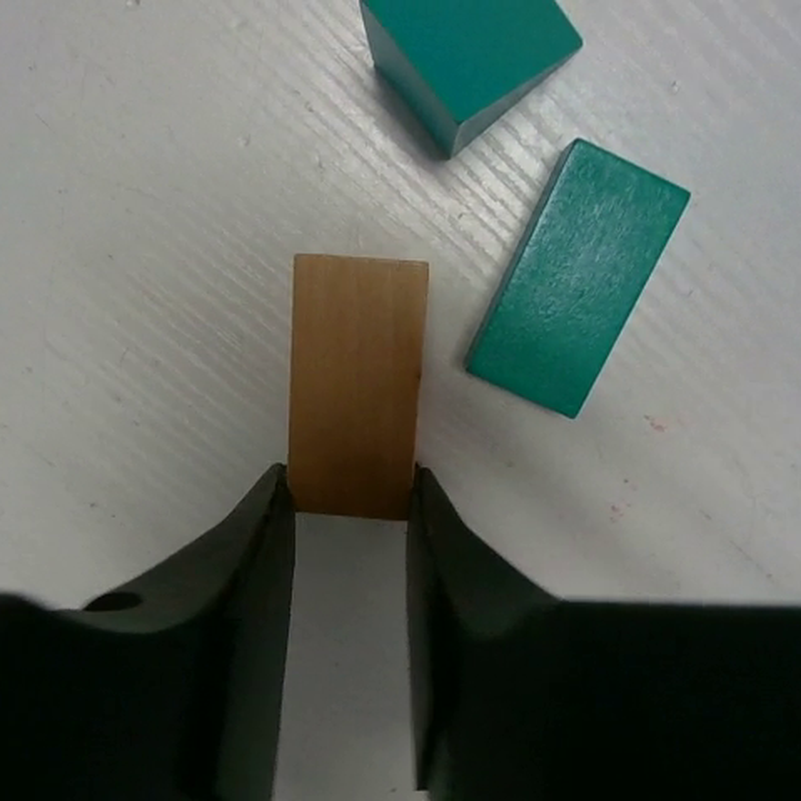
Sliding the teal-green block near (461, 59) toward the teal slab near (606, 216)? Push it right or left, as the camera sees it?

Right.

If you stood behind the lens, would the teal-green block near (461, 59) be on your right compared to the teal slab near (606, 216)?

No.

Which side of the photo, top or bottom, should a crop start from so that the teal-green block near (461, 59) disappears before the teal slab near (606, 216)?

Top.

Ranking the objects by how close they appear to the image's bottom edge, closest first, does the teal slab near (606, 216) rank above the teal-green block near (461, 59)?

Yes.

